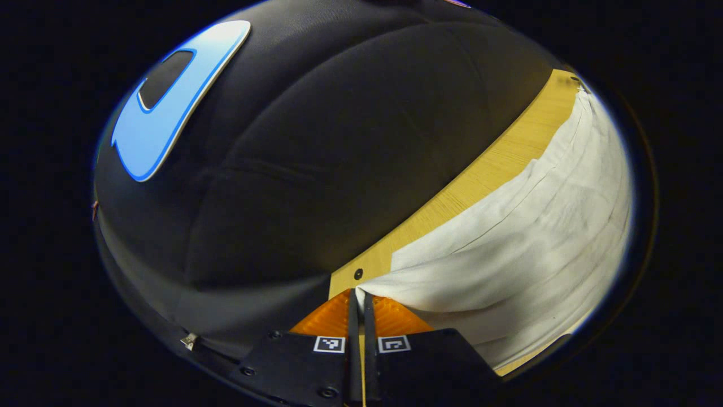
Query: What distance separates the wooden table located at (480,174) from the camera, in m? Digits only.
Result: 0.224
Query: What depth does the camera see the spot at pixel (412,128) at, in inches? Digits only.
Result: 7.0
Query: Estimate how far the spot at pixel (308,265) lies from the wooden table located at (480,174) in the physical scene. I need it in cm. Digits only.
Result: 33.3
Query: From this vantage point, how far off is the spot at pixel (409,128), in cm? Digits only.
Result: 17.7
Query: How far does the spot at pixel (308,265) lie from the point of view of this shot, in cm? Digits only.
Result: 29.9
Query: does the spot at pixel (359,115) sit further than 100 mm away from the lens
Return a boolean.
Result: true
